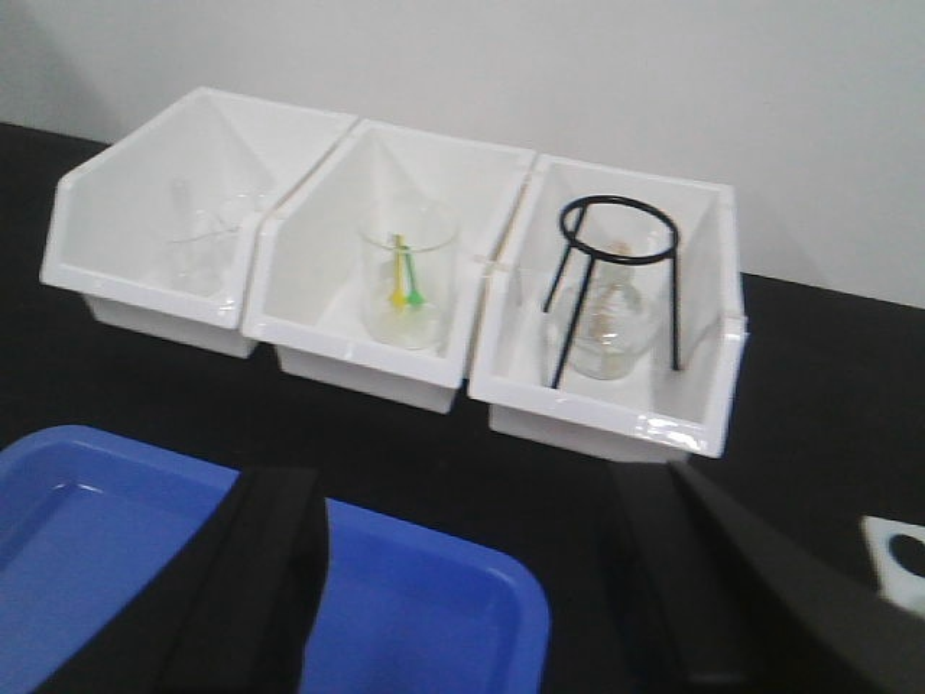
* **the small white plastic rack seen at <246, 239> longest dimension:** 48 centimetres
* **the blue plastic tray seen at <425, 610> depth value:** 40 centimetres
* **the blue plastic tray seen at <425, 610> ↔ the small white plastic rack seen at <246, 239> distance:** 27 centimetres
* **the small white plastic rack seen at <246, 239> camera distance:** 49 centimetres
